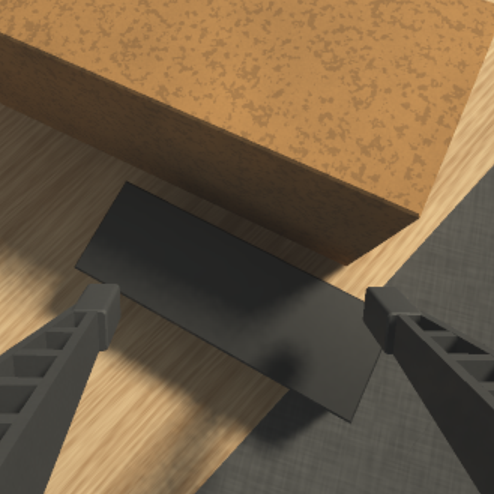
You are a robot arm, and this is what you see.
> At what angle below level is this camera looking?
Roughly 79 degrees.
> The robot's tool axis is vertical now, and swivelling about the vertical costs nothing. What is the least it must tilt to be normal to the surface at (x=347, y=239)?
Roughly 90 degrees.
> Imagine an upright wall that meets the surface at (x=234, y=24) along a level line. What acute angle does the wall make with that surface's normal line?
Roughly 0 degrees.
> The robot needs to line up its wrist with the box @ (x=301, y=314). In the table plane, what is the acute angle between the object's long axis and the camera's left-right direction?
Roughly 27 degrees.
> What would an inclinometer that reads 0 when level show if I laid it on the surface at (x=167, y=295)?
Roughly 0 degrees.
